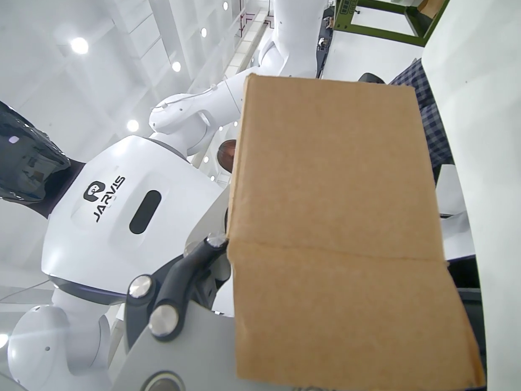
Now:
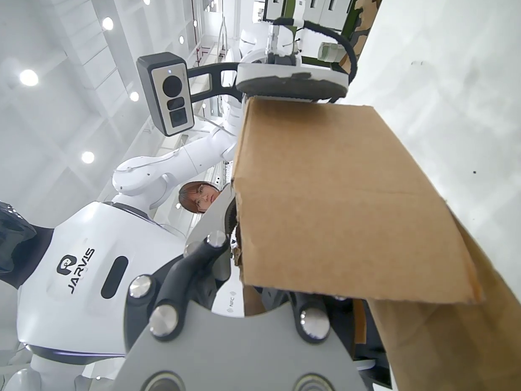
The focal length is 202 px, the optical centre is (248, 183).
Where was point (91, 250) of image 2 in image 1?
[122, 178]
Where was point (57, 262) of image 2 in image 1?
[85, 188]
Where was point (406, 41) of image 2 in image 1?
out of view
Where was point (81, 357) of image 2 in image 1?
[105, 296]
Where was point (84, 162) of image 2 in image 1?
[129, 130]
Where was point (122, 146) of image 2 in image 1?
hidden
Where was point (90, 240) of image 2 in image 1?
[121, 169]
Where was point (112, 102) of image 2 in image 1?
[155, 72]
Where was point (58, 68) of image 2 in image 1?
[107, 36]
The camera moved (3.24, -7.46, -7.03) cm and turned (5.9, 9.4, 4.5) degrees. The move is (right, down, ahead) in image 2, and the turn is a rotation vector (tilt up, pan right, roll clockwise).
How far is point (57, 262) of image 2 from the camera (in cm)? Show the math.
Match in image 1: (85, 188)
Lens distortion: too large to triangulate
Depth by eye ≈ 31.6 cm
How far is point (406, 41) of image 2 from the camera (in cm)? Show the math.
Match in image 1: out of view, so can't triangulate
Depth by eye ≈ 28.9 cm
